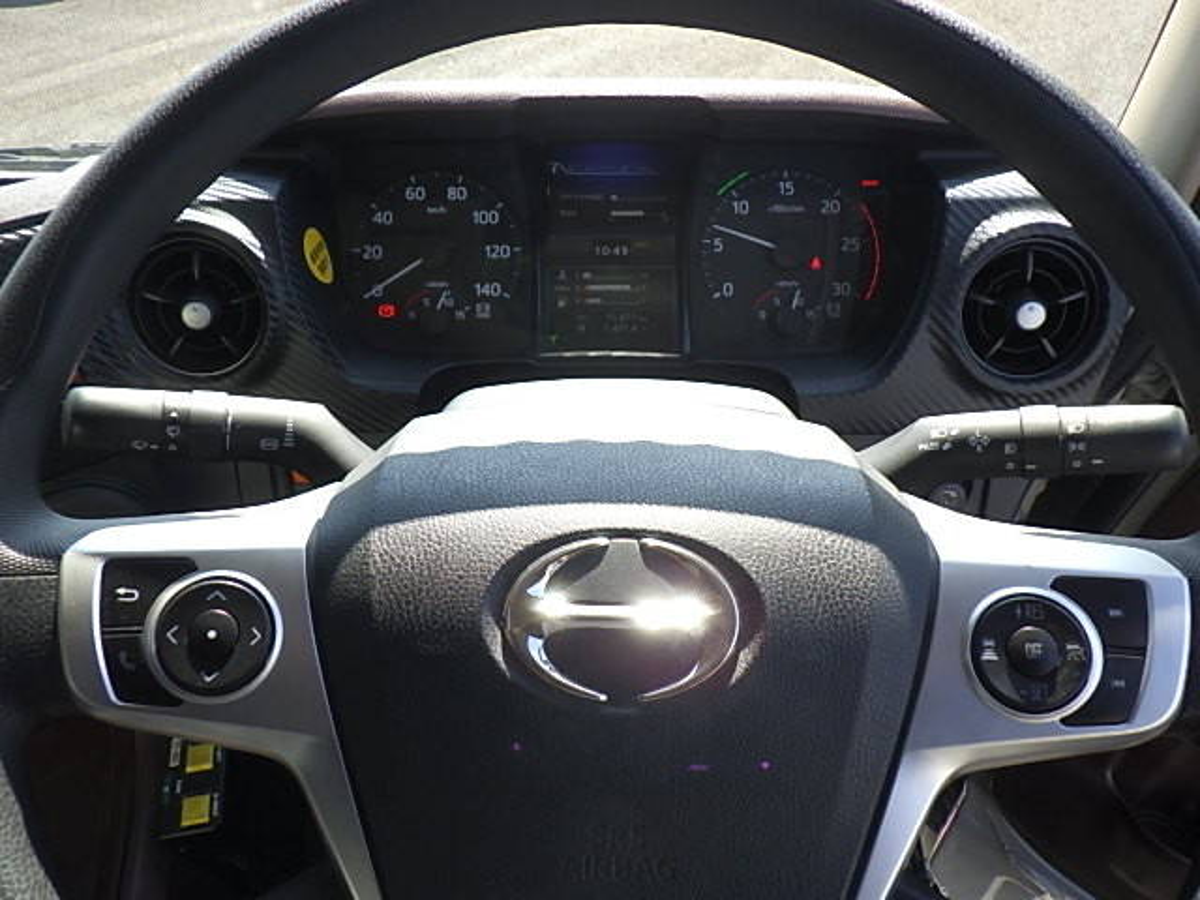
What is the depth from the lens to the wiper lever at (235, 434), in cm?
37.3
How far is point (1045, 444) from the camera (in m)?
0.357
